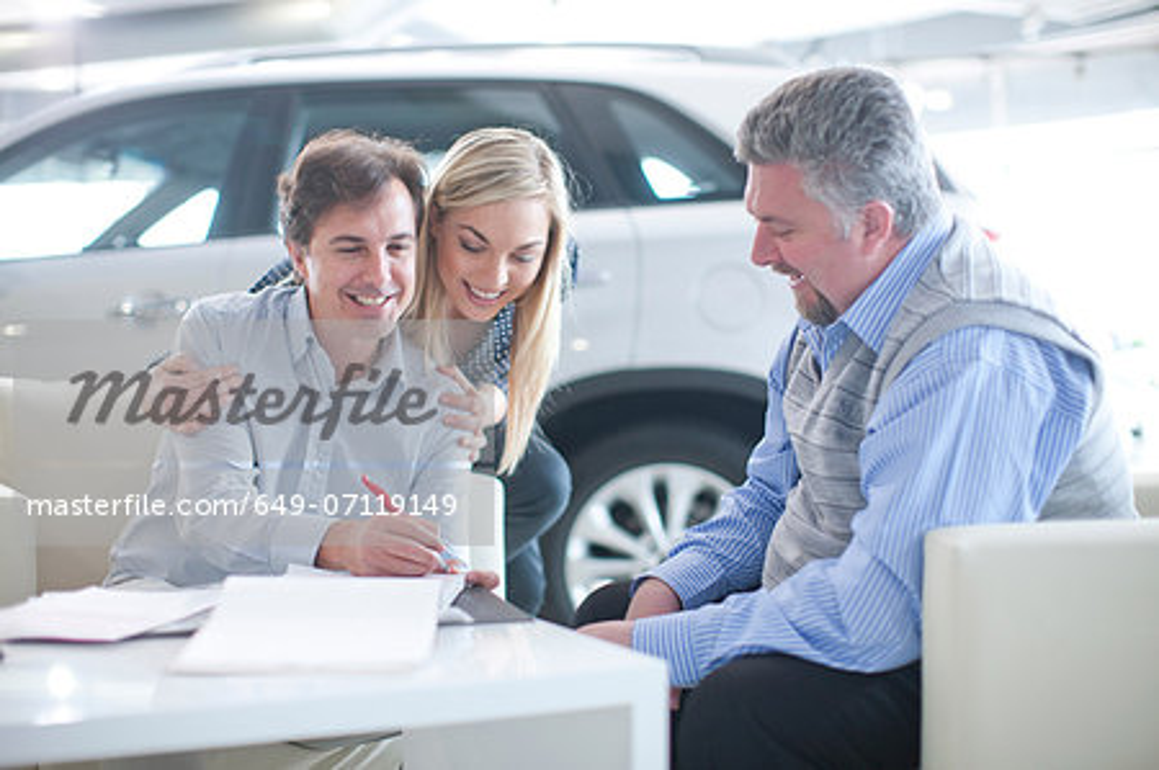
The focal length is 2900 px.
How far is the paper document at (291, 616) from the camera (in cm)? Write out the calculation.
Edge pixels: (187, 641), (436, 636)
True size ≈ 21.2 cm
Apparent size = √((436 − 187)² + (641 − 636)²) = 249 px
Distance = focal length × true size / apparent size = 2900 × 21.2 / 249 = 246.9 cm
